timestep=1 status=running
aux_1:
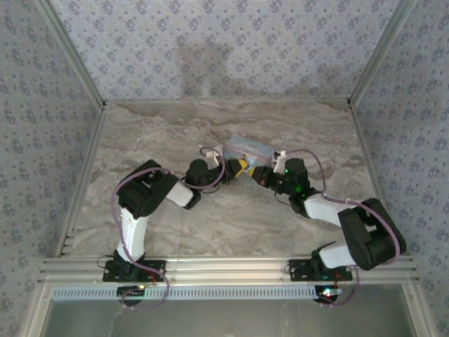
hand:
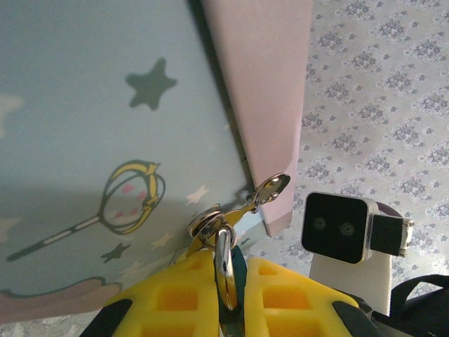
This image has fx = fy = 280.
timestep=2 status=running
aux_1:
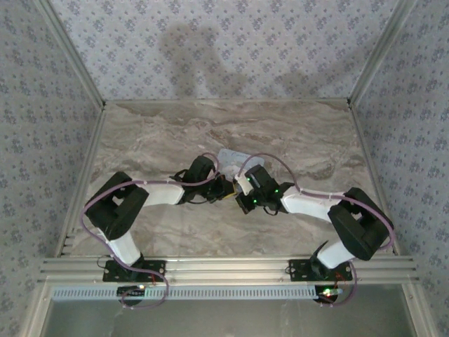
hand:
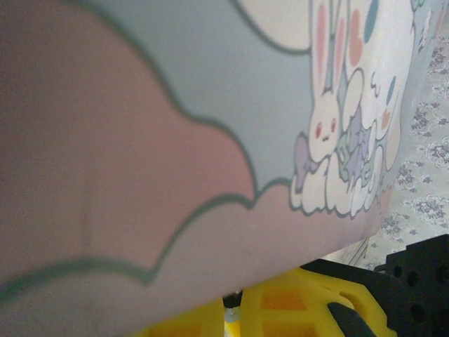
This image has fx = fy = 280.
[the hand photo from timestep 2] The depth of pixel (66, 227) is 4 cm.
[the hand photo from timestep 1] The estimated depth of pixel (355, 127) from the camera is 61 cm.
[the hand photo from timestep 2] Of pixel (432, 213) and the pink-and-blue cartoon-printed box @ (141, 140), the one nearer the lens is the pink-and-blue cartoon-printed box @ (141, 140).
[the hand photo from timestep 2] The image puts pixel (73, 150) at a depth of 3 cm.
